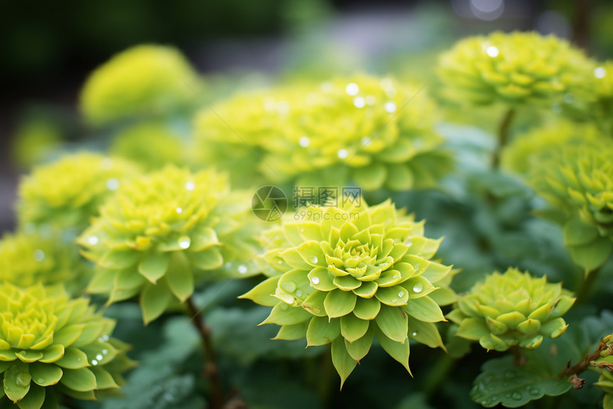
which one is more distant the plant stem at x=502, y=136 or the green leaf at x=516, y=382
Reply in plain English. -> The plant stem, I'd say.
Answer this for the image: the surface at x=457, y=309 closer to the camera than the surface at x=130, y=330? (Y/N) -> Y
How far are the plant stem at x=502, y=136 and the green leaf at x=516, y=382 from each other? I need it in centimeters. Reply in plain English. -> My estimate is 9.7 centimeters.
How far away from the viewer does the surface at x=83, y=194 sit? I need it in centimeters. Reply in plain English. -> The depth is 21.6 centimeters.
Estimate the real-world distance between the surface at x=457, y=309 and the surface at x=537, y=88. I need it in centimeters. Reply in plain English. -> Roughly 8.3 centimeters.
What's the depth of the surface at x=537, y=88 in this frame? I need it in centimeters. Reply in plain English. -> Close to 20.0 centimeters.
